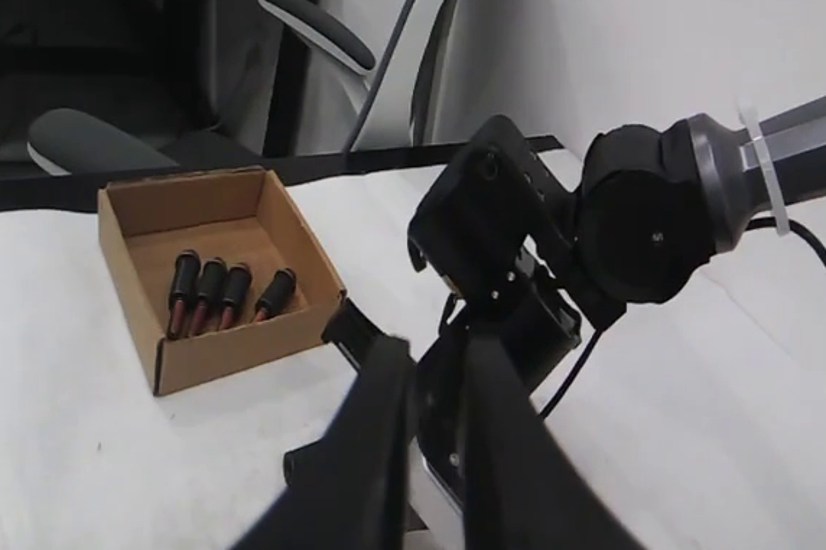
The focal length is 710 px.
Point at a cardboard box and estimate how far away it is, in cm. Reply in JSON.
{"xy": [230, 215], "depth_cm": 57.5}
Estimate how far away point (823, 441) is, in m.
0.52
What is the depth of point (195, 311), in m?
0.47
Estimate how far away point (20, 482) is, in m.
0.35
